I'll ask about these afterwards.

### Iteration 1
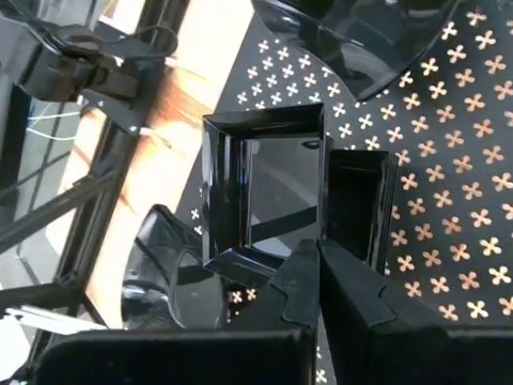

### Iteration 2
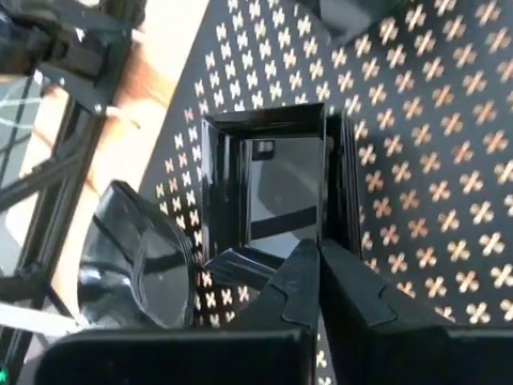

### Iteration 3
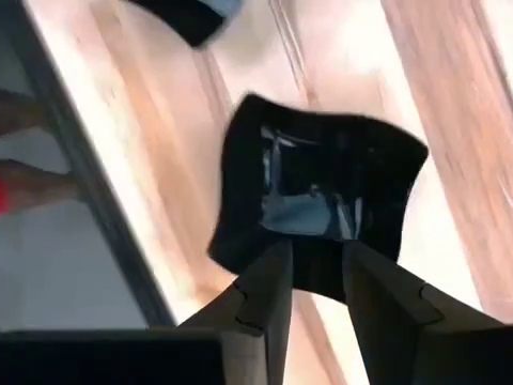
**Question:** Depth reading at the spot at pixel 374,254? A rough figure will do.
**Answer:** approx. 90 mm

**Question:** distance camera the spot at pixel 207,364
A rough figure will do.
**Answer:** approx. 37 mm

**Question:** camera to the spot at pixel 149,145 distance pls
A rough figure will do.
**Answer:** approx. 212 mm

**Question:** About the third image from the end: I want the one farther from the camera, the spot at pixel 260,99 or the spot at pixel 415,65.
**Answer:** the spot at pixel 260,99

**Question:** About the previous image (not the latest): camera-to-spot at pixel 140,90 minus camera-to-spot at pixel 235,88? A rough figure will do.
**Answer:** approx. 282 mm

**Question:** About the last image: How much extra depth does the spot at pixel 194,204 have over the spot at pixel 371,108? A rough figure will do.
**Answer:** approx. 39 mm

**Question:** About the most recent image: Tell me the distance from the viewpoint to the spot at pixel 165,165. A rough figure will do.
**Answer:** approx. 212 mm

